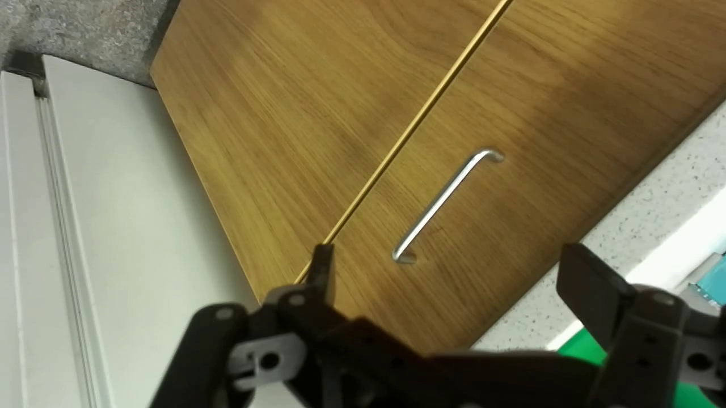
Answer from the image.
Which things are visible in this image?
The image shows wooden cabinet fronts, a metal handle, white panels, a speckled countertop edge, a grey floor and a black gripper.
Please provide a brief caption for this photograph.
A robotic gripper is positioned in front of a wooden cabinet with a metal handle.
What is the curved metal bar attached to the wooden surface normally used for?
Pulling something open
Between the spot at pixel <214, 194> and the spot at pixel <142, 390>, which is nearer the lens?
The spot at pixel <142, 390>.
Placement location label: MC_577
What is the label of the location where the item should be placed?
The item should be placed at the location labelled MC_577.
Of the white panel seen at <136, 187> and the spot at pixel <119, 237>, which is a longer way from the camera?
The white panel seen at <136, 187>.
